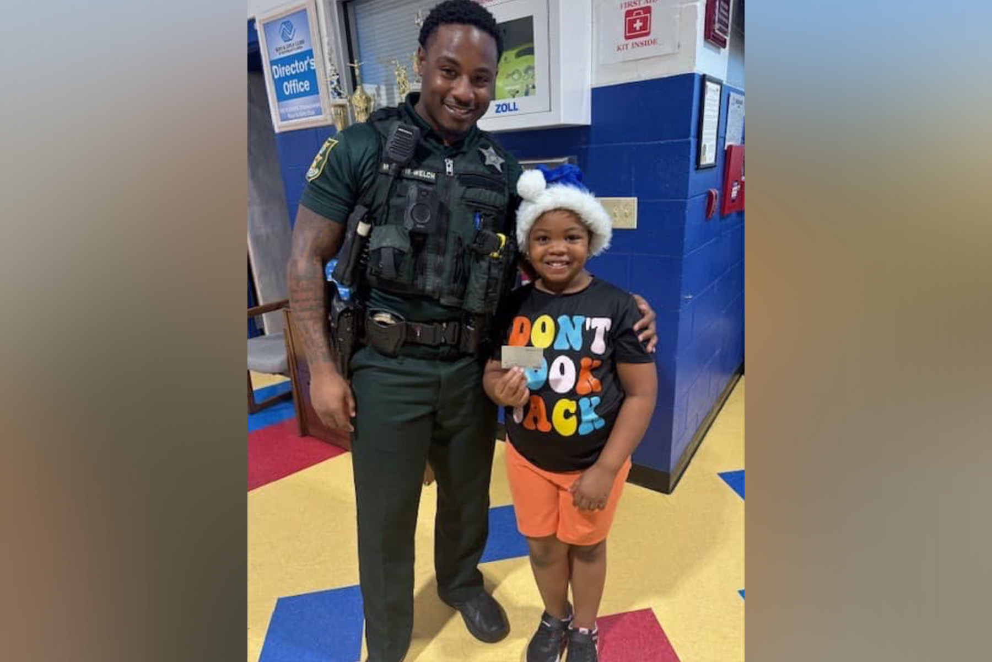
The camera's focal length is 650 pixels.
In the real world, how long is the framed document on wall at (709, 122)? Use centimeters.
31
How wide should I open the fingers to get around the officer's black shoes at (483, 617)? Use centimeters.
11
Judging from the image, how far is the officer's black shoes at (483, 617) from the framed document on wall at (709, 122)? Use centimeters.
172
